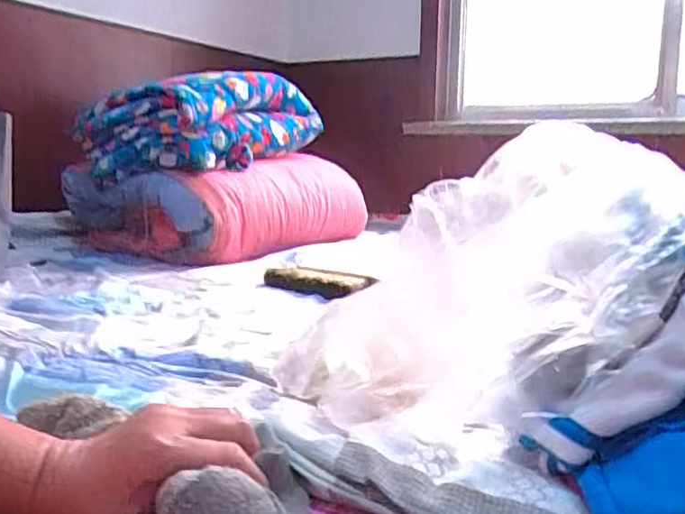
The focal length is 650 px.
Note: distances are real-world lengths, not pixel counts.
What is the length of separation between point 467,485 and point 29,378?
38.0 centimetres

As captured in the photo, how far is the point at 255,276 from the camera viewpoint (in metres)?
1.163

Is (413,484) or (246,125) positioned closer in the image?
(413,484)

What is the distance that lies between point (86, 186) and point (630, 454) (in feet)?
4.823

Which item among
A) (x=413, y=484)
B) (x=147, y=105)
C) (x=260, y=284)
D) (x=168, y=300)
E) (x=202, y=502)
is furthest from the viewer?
(x=147, y=105)

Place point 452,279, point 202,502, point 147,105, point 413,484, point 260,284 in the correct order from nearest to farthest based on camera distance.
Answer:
point 202,502
point 413,484
point 452,279
point 260,284
point 147,105

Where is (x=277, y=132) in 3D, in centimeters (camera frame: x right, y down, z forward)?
(-16.8, -32.0, 167.3)

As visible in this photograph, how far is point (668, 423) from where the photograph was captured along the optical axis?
1.084 feet

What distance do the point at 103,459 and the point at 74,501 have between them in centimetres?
2.5

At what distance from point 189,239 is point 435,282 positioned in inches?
41.80

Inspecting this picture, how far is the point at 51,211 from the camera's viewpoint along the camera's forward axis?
5.447 ft

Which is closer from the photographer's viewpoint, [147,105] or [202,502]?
[202,502]

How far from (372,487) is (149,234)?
123.4 cm

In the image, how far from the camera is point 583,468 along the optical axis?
0.348m

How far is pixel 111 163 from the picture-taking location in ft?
4.859

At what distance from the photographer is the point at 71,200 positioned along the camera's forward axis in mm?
1627

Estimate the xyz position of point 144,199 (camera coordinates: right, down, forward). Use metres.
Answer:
(-0.439, -0.127, 1.449)

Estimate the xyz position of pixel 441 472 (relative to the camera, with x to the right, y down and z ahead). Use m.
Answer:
(0.058, 0.125, 0.379)

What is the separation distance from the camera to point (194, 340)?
75.6 centimetres

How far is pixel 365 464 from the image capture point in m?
0.380

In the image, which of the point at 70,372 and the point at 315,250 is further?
the point at 315,250

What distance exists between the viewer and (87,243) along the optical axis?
5.434 ft

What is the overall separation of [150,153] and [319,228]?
1.550 ft
